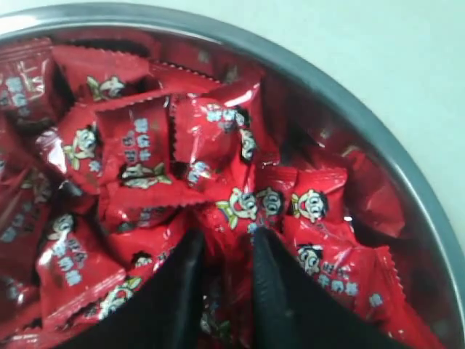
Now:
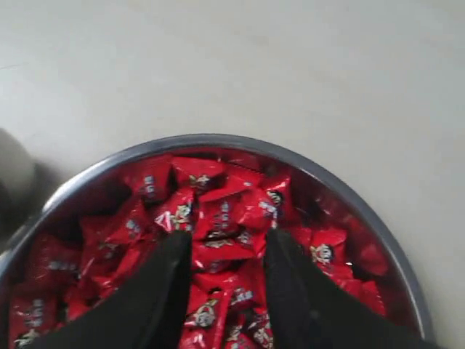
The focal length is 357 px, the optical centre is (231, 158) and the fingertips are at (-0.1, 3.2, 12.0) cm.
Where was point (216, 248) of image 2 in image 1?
[142, 188]
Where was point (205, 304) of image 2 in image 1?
[122, 286]
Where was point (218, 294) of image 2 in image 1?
[144, 263]
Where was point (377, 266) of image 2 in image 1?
[393, 224]
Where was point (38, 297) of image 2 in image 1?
out of view
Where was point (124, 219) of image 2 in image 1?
out of view
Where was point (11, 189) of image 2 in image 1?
out of view
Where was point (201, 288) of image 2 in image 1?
[118, 257]
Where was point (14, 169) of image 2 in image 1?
out of view
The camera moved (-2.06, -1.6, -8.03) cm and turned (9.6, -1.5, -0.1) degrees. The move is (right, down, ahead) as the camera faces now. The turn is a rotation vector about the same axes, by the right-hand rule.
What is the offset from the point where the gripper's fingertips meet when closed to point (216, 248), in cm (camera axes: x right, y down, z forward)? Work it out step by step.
Match in image 1: (142, 188)
Lens distortion: small
Without the rotation = (142, 188) rotated by (-9.6, 1.5, 0.1) degrees = (149, 249)
Parallax in x = 149 − 216 = -67 px
Pixels from centre = 149 − 231 = -82 px
Depth = (focal length × move right − pixels from centre × move ahead) / parallax = (357 × (-2.06) − (-82) × (-8.03)) / (-67) = (-735.42 − 658.46) / (-67) = -1393.88 / (-67) = 20.8 cm
Right of the camera = (x − centre x) × depth / focal length = (216 − 231) × 20.8 / 357 = -0.9 cm
Down from the camera = (y − centre y) × depth / focal length = (248 − 158) × 20.8 / 357 = 5.2 cm
From the fingertips = (right, down, depth) − fingertips = (-0.9, 5.2, 20.8) − (-0.1, 3.2, 12.0) = (-0.8, 2.0, 8.8) cm
Would closing now pinch that exact spot? no
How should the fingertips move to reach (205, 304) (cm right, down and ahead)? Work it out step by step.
Match in image 1: (122, 286)
Lens distortion: small
Without the rotation = (122, 286) rotated by (-9.6, 1.5, 0.1) degrees = (124, 357)
Parallax in x = 124 − 205 = -81 px
Pixels from centre = 124 − 231 = -107 px
Depth = (focal length × move right − pixels from centre × move ahead) / parallax = (357 × (-2.06) − (-107) × (-8.03)) / (-81) = (-735.42 − 859.21) / (-81) = -1594.63 / (-81) = 19.7 cm
Right of the camera = (x − centre x) × depth / focal length = (205 − 231) × 19.7 / 357 = -1.4 cm
Down from the camera = (y − centre y) × depth / focal length = (304 − 158) × 19.7 / 357 = 8.1 cm
From the fingertips = (right, down, depth) − fingertips = (-1.4, 8.1, 19.7) − (-0.1, 3.2, 12.0) = (-1.3, 4.9, 7.7) cm
Would closing now pinch that exact spot? no
